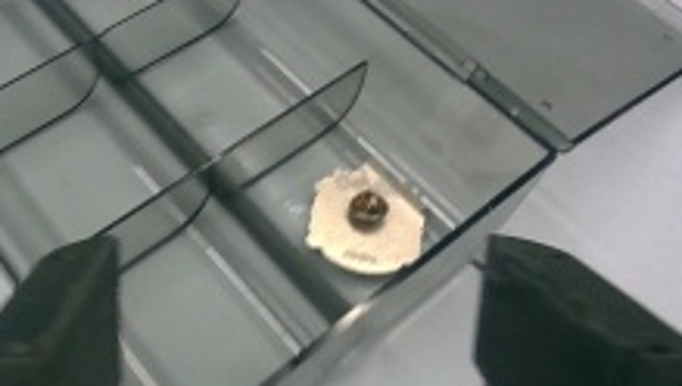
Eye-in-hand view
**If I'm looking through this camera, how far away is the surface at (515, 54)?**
around 0.252 m

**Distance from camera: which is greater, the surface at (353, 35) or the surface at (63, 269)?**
the surface at (353, 35)

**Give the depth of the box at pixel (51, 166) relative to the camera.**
around 0.201 m

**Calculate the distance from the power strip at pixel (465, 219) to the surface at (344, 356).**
not found

